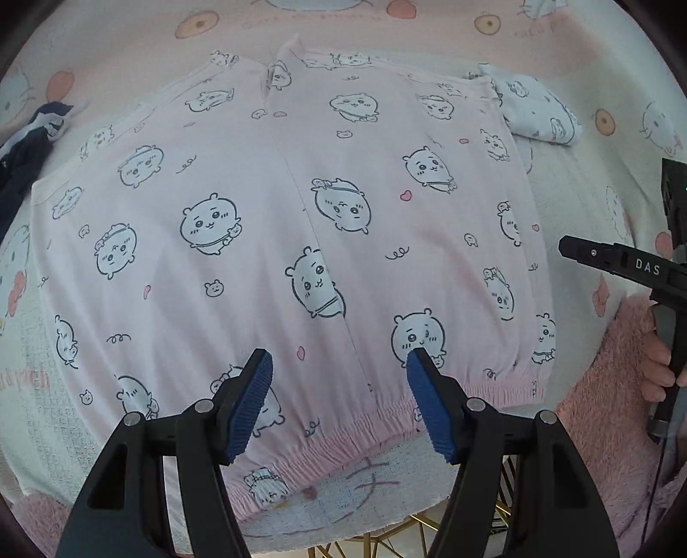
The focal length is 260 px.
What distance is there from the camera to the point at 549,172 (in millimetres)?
400

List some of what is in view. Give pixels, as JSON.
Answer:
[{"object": "cartoon-cat blanket", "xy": [558, 56]}]
